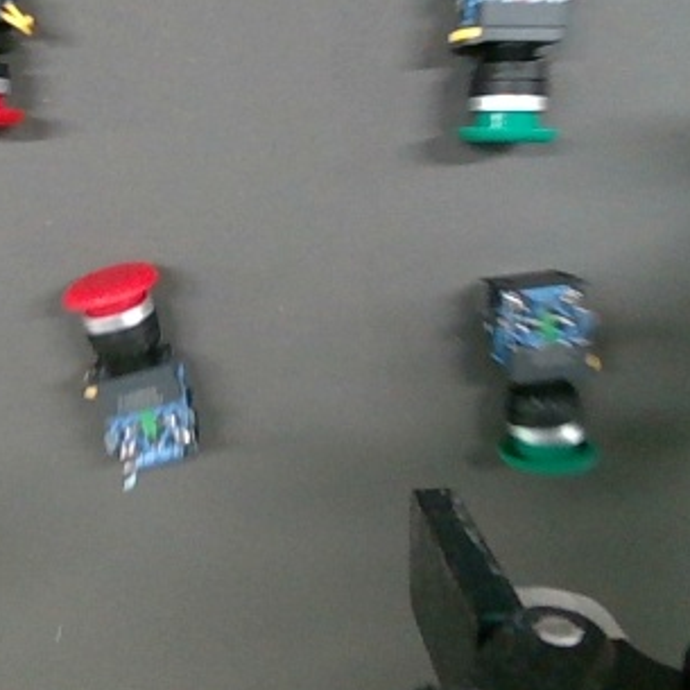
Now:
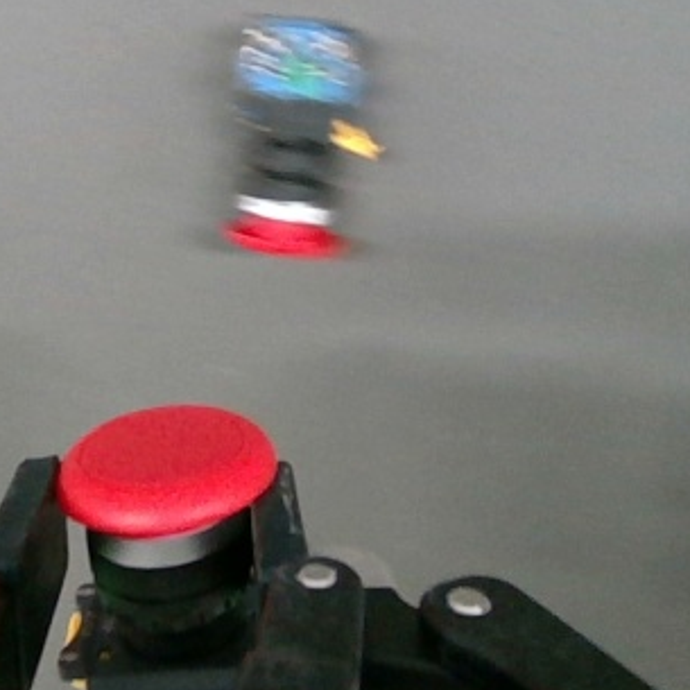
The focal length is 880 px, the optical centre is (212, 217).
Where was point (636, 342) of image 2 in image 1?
[320, 181]
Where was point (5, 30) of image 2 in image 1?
out of view
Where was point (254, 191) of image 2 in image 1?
out of view
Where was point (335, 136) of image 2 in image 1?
[3, 14]
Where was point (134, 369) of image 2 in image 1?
out of view
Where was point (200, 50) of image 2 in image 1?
out of view
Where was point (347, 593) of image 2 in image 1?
on the gripper
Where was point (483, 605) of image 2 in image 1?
on the gripper
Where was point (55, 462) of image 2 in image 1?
on the gripper
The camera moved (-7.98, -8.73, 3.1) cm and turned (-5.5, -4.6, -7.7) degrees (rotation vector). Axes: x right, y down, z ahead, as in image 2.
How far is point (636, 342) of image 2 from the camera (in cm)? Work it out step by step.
Same point in image 1: (320, 181)
Lens distortion: small
Without the rotation = (320, 181) rotated by (5.5, 4.6, 7.7) degrees = (403, 115)
Disparity in x = 403 - 636 = -233 px
Pixels from centre = 403 - 212 = 191 px
Depth = (focal length * move right - pixels from centre * move ahead) / disparity = (880 * (-7.98) - 191 * 3.1) / (-233) = (-7022.4 - 592.1) / (-233) = -7614.5 / (-233) = 32.7 cm
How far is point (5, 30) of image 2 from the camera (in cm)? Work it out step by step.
Same point in image 1: out of view, so can't triangulate
Estimated depth ~ 31.4 cm
